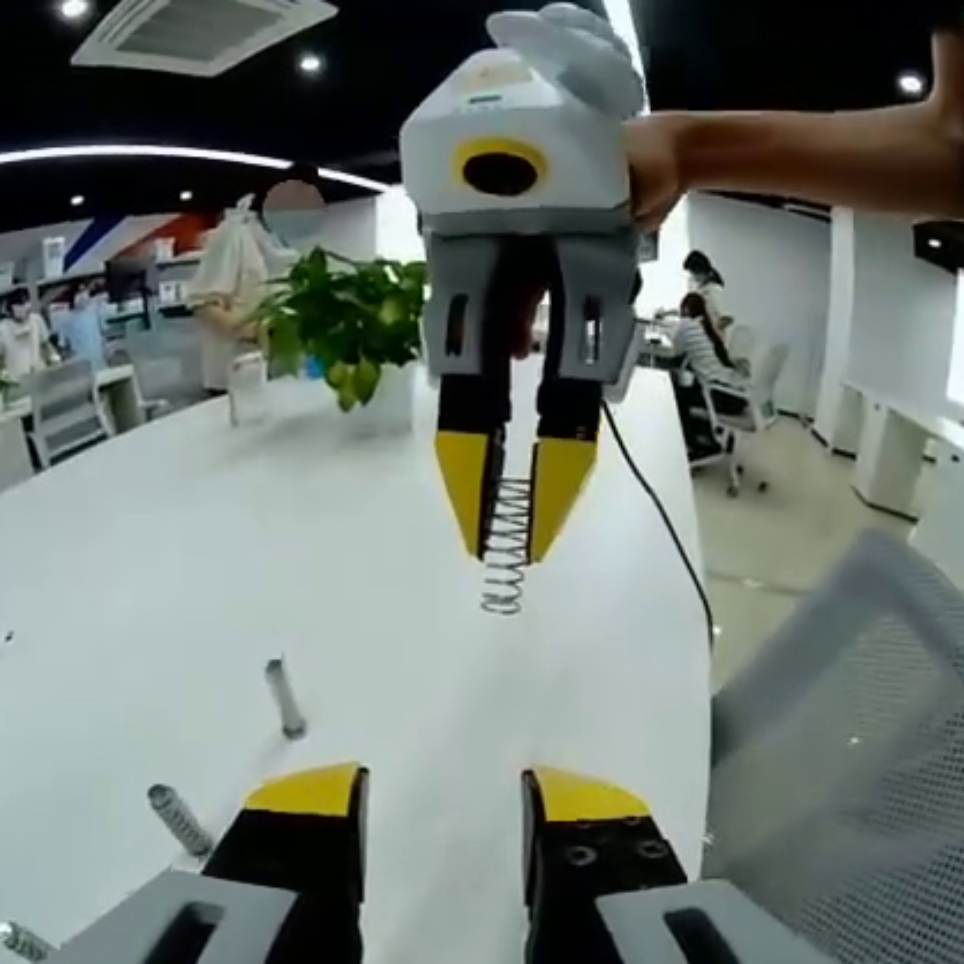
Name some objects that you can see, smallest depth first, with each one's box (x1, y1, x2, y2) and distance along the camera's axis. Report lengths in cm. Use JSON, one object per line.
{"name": "green potted plant", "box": [256, 249, 427, 429], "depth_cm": 67.7}
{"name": "white office chair", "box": [131, 353, 187, 420], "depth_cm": 205.4}
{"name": "white office chair", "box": [25, 360, 113, 468], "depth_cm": 213.8}
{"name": "gray mesh chair", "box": [120, 318, 208, 417], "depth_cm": 215.6}
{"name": "white office chair", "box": [699, 341, 789, 496], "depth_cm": 221.1}
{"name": "black monitor", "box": [104, 256, 157, 302], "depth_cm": 286.3}

